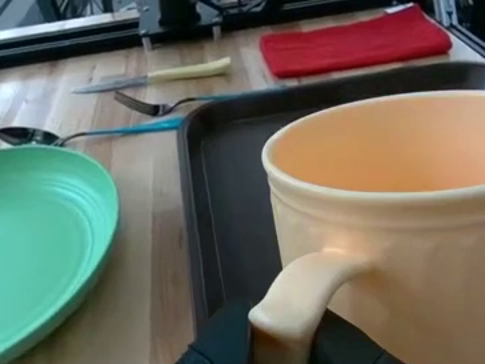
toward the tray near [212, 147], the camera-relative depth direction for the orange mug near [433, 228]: farther
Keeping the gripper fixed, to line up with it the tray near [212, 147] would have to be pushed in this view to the right.
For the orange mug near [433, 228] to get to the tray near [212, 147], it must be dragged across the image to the left.
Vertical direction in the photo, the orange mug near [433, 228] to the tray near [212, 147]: up.
